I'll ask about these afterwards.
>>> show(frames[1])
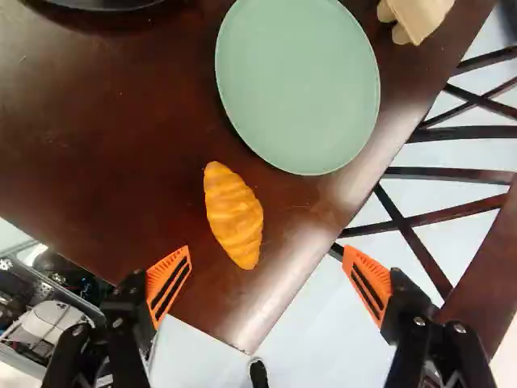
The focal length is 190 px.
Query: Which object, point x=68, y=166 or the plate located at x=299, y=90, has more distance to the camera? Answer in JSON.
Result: {"estimate": "plate located at x=299, y=90"}
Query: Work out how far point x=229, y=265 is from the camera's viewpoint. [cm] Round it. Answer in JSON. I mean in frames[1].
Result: {"estimate_cm": 27}
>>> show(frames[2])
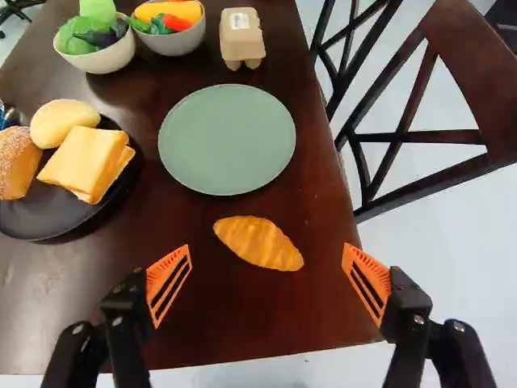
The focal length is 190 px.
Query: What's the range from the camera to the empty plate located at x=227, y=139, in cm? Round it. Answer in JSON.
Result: {"estimate_cm": 37}
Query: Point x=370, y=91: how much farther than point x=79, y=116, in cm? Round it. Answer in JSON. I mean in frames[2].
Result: {"estimate_cm": 24}
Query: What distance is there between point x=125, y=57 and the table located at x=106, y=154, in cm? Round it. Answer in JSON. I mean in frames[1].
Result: {"estimate_cm": 11}
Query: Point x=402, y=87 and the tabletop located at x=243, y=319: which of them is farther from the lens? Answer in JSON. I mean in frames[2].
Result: {"estimate": "point x=402, y=87"}
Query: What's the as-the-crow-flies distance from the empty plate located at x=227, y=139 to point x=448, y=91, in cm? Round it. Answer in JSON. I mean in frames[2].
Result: {"estimate_cm": 206}
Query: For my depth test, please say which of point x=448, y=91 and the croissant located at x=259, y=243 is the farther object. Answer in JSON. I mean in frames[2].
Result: {"estimate": "point x=448, y=91"}
